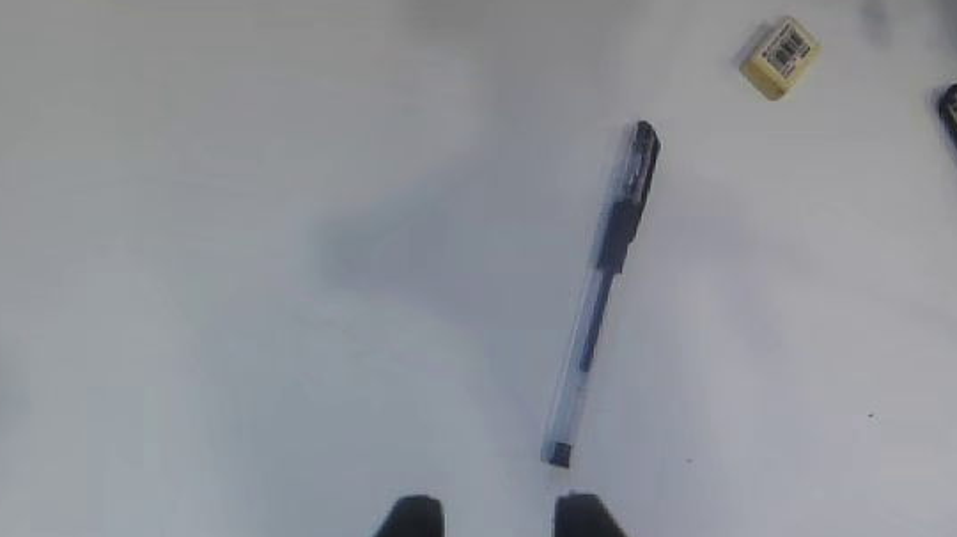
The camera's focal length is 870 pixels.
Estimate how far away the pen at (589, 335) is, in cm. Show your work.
Real size ≈ 14.7 cm
Opposite edges: (552, 463), (651, 126)
Apparent size = √((651 − 552)² + (463 − 126)²) = 351 px
Distance from the camera = focal length × real size ÷ apparent size = 870 × 14.7 ÷ 351 = 36.4 cm
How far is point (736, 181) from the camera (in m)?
0.383
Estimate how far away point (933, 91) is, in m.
0.423
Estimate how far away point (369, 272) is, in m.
0.328
